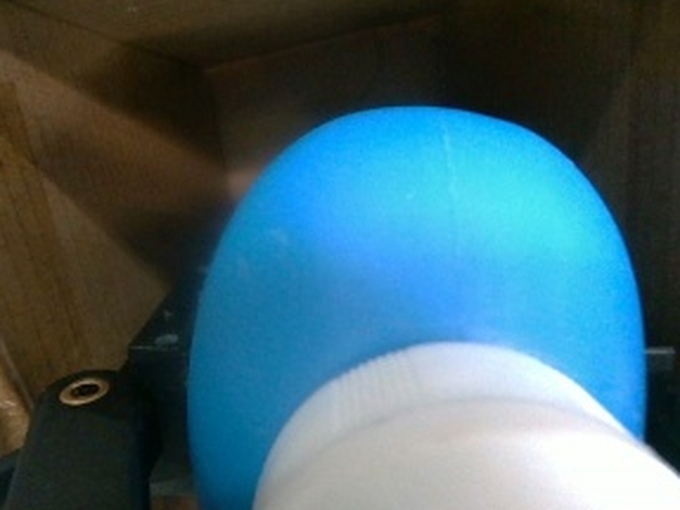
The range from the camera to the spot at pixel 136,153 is 12.2 cm.
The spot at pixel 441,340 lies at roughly 6.6 cm from the camera.
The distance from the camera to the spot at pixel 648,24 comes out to 7.6 cm.
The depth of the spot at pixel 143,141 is 12.6 cm.
